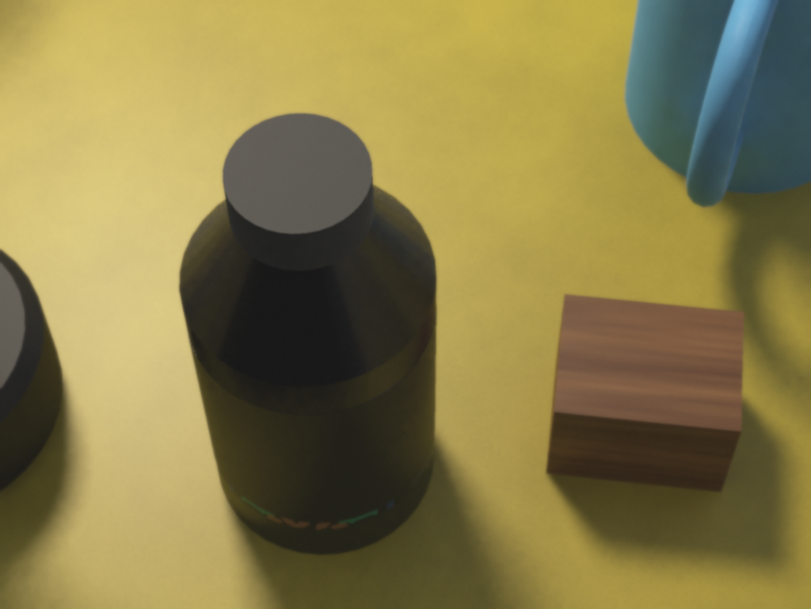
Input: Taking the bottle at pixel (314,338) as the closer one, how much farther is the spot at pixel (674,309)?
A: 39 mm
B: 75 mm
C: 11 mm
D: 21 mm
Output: B
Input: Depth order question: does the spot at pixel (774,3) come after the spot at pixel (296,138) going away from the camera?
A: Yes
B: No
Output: A
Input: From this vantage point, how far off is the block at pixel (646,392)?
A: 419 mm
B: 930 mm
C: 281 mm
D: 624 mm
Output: A
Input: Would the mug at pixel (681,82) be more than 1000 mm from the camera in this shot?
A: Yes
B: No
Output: B
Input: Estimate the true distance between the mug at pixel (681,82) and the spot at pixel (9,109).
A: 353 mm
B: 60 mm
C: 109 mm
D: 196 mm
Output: D
